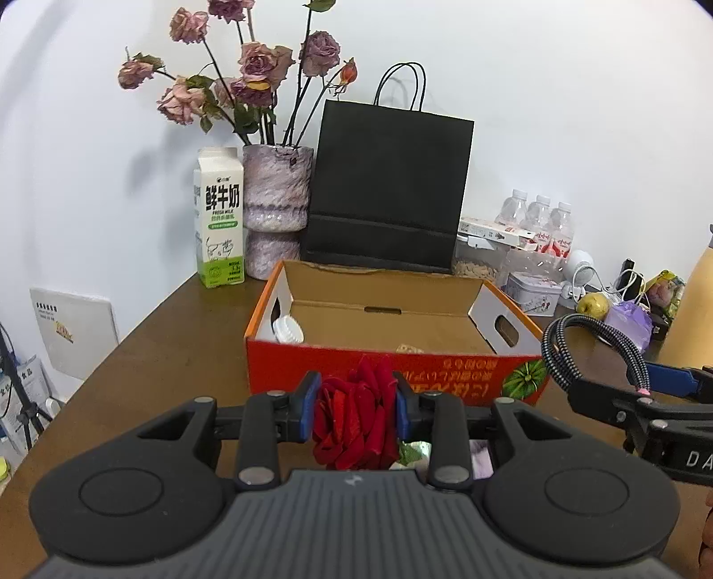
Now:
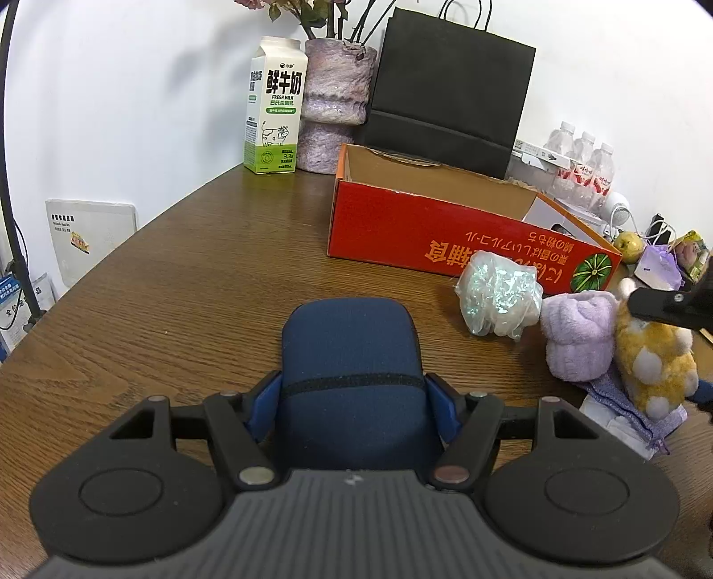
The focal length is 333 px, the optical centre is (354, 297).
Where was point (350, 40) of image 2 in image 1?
[282, 144]
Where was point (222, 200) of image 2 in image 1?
[170, 327]
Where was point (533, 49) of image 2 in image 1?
[471, 122]
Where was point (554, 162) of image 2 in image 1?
[502, 241]
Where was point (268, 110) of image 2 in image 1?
[210, 227]
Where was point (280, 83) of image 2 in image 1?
[218, 199]
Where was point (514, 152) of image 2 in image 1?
[459, 237]
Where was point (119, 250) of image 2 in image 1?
[82, 389]
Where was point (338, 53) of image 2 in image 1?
[272, 160]
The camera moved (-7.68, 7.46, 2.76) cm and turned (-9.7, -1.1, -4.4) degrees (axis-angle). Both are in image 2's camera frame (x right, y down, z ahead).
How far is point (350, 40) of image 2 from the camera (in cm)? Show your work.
In image 1: (282, 144)
Lens distortion: too large to triangulate
Depth by eye ≈ 41.0 cm
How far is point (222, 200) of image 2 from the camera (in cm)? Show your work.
In image 1: (170, 327)
Lens distortion: too large to triangulate
Depth by eye ≈ 37.6 cm
